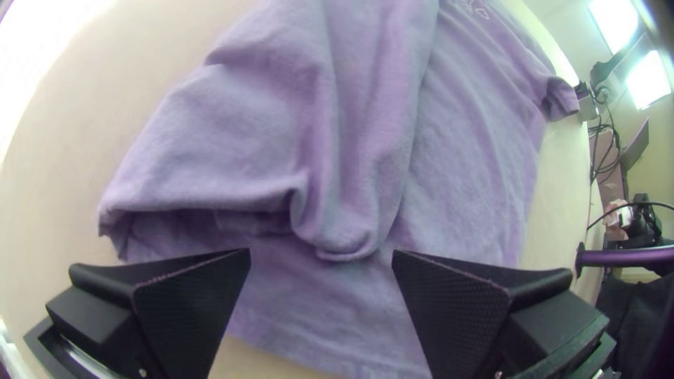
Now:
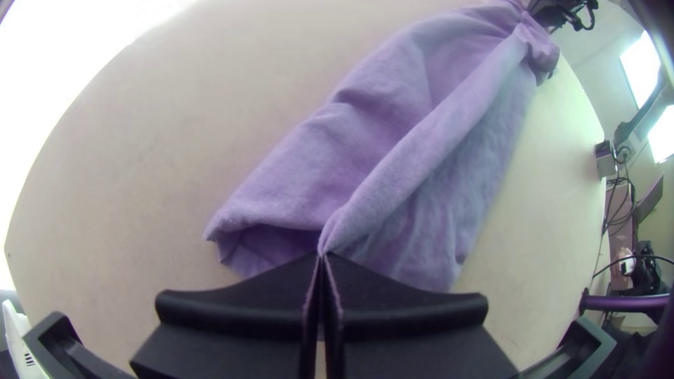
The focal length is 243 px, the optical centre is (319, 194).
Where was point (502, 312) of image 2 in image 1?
hidden
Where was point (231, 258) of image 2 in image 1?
[126, 253]
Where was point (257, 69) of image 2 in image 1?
[145, 56]
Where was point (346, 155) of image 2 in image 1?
[206, 118]
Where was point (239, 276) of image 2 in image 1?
hidden
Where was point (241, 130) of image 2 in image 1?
[128, 120]
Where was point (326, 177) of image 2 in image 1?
[180, 147]
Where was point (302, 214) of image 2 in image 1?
[154, 193]
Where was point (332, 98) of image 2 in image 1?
[203, 62]
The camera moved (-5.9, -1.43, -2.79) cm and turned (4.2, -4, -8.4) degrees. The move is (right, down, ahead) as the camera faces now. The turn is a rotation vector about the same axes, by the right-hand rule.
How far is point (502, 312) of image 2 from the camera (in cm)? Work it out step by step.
Match in image 1: hidden, so can't triangulate
Depth: about 16.9 cm
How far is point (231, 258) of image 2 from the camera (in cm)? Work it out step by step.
Match in image 1: (126, 253)
Lens distortion: too large to triangulate
Depth: about 14.6 cm
